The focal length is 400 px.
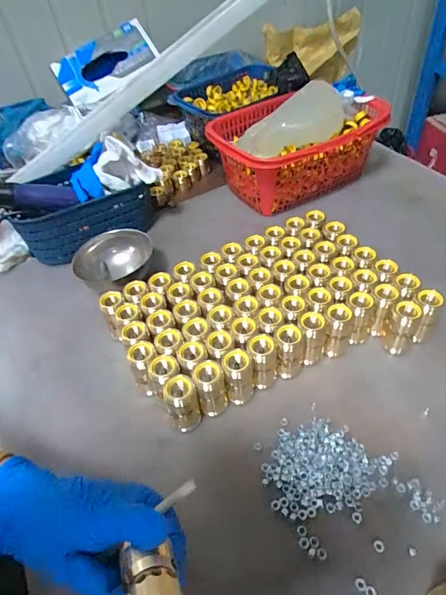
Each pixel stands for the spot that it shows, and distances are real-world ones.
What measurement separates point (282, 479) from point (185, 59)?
59.6cm

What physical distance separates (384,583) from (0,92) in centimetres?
107.7

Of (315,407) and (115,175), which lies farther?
(115,175)

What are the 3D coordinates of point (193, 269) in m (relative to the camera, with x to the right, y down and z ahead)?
(-0.037, -0.035, 0.505)

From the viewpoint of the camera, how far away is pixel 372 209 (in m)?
0.654

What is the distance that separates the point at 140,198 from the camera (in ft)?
2.069

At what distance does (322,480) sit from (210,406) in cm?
12.8

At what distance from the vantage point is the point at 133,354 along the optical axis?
0.430 meters

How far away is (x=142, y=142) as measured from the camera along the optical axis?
0.887 meters

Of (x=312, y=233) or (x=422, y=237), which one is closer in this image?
(x=312, y=233)

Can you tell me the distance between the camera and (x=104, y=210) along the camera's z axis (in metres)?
0.596

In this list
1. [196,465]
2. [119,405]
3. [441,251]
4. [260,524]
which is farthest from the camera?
[441,251]

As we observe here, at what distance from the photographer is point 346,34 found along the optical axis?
3.196 feet

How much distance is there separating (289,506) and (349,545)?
5.5cm

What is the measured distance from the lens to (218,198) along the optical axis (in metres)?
0.715

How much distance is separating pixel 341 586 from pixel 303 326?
0.755ft

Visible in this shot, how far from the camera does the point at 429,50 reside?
1249 millimetres

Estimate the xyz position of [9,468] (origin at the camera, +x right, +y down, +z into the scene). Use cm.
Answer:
(-15.5, 12.4, 28.9)

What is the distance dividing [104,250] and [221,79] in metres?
0.541

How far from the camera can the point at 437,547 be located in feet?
1.072

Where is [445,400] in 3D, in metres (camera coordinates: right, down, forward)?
(0.232, 0.107, 0.416)

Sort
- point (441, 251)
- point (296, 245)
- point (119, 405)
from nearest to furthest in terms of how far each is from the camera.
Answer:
point (119, 405)
point (296, 245)
point (441, 251)

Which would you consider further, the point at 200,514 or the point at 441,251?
the point at 441,251
